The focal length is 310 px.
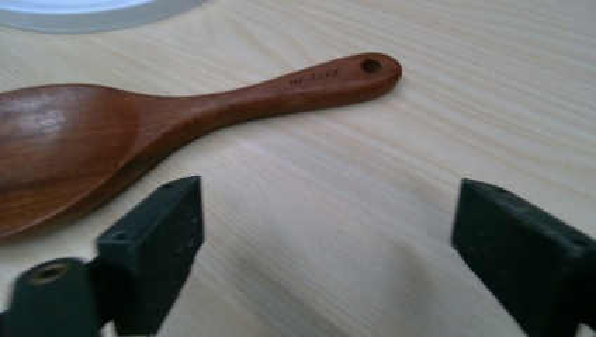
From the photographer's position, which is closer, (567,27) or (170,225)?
(170,225)

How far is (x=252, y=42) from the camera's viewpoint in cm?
17.6

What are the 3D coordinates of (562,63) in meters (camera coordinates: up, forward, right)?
(0.058, 0.169, 0.148)

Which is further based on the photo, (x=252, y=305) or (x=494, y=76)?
(x=494, y=76)

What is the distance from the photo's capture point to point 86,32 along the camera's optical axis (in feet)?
0.588

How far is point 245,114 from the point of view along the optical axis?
0.460ft

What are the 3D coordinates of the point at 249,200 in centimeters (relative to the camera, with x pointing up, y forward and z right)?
(-1.3, 12.6, -2.0)

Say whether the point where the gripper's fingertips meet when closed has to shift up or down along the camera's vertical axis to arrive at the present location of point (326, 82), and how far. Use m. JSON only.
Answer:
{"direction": "up", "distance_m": 0.047}

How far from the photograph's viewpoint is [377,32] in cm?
18.2

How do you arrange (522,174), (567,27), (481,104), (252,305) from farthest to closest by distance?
(567,27), (481,104), (522,174), (252,305)

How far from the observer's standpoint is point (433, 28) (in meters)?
0.184

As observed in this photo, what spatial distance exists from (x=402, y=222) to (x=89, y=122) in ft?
0.430

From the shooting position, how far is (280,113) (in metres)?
0.145

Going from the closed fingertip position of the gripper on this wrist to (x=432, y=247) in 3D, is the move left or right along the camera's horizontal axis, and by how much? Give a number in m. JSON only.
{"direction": "right", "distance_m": 0.042}

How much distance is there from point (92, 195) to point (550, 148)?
19.6 centimetres

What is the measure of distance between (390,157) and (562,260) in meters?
0.083

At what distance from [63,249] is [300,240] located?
3.53 inches

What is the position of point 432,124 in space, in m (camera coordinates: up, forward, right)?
(0.021, 0.146, 0.065)

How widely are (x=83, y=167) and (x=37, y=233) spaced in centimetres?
2.8

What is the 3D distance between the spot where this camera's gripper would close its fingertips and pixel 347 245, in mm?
25

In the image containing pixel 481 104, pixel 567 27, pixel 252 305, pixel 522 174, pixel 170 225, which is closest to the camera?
pixel 170 225

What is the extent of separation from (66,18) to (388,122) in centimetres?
18.8

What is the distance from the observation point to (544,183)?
0.427 ft

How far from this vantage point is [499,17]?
190 mm

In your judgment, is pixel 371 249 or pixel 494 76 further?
pixel 494 76

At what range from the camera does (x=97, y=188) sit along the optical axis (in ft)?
0.376

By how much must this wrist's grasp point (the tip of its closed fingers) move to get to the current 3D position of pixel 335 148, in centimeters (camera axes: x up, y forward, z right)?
(1.6, 2.6, 0.8)
